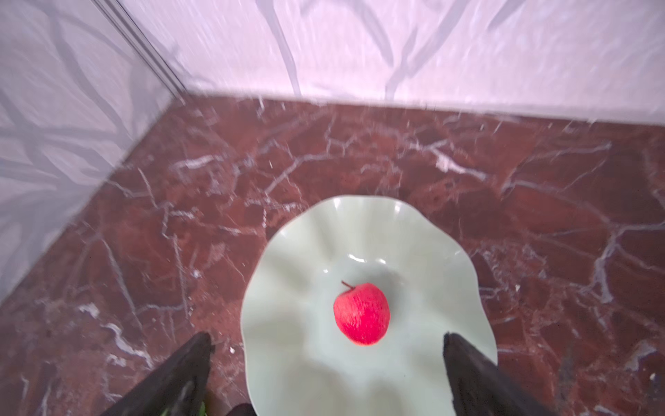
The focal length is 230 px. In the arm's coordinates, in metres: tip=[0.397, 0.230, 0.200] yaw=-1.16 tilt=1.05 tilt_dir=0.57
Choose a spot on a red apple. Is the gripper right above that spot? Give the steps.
Red apple: pixel (361, 309)
Spot straight below the gripper: (368, 356)
Offset right in the picture ~ 0.002 m
Offset up in the picture ~ 0.034 m
Picture right, in the arm's axes = (cos(yaw), sin(yaw)) = (cos(-1.16), sin(-1.16)) = (0.399, -0.917)
Picture up, in the arm's axes = (-sin(yaw), cos(yaw)) = (0.917, 0.399)
Move = offset right * picture right + offset up * picture up = 0.002 * (0.399, -0.917) + 0.034 * (0.917, 0.399) = (0.032, 0.012) m
Target = tip + move = (0.397, 0.230) + (0.032, 0.012) = (0.429, 0.242) m
Distance to move = sqrt(0.032**2 + 0.012**2) = 0.034 m
Lined up (within 0.02 m)? 0.034 >= 0.02, so no
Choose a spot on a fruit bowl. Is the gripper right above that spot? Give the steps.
Fruit bowl: pixel (358, 240)
Spot straight below the gripper: (368, 356)
Offset right in the picture ~ 0.003 m
Offset up in the picture ~ 0.112 m
Picture right, in the arm's axes = (cos(yaw), sin(yaw)) = (cos(-1.16), sin(-1.16)) = (0.399, -0.917)
Picture up, in the arm's axes = (-sin(yaw), cos(yaw)) = (0.917, 0.399)
Move = offset right * picture right + offset up * picture up = 0.003 * (0.399, -0.917) + 0.112 * (0.917, 0.399) = (0.104, 0.042) m
Target = tip + move = (0.397, 0.230) + (0.104, 0.042) = (0.501, 0.272) m
Distance to move = sqrt(0.104**2 + 0.042**2) = 0.112 m
Lined up (within 0.02 m)? 0.112 >= 0.02, so no
